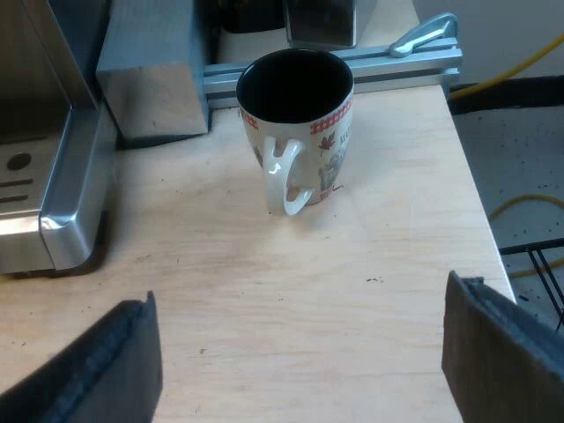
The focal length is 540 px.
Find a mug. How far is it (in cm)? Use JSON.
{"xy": [296, 132], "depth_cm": 35.8}
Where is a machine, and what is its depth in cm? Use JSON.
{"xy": [54, 203], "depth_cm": 39.3}
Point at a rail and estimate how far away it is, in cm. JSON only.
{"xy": [388, 66], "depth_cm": 49.8}
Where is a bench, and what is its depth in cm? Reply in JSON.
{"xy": [352, 265], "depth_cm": 40.2}
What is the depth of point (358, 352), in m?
0.358
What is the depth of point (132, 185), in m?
0.476
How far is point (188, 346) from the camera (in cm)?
37.2
